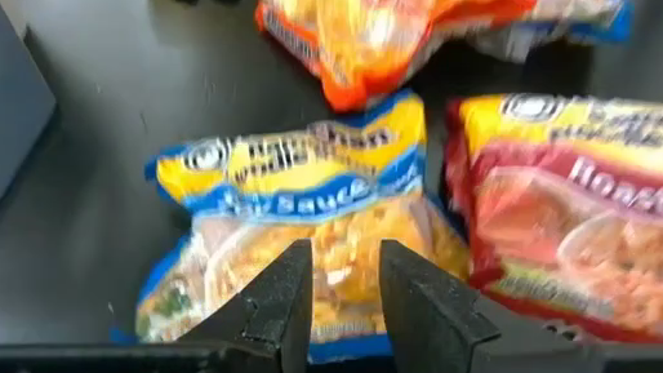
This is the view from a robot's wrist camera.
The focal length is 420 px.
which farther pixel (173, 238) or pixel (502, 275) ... Pixel (173, 238)
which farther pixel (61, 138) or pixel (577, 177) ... Pixel (61, 138)
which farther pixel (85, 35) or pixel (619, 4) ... Pixel (85, 35)
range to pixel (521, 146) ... 6.5 inches
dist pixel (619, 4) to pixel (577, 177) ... 4.8 inches
